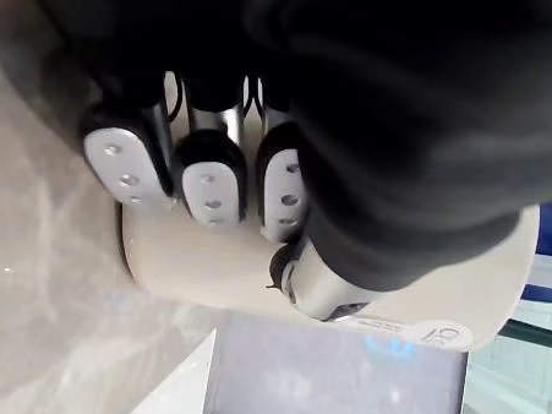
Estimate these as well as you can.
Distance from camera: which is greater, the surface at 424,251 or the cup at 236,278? The more distant is the cup at 236,278.
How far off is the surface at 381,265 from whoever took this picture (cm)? The surface at 381,265 sits about 8.3 cm away.
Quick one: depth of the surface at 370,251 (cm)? Roughly 7.9 cm.
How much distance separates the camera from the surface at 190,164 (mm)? 95 mm or so.
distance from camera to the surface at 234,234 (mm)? Estimated at 142 mm.
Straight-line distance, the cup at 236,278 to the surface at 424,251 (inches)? I get 3.5 in.
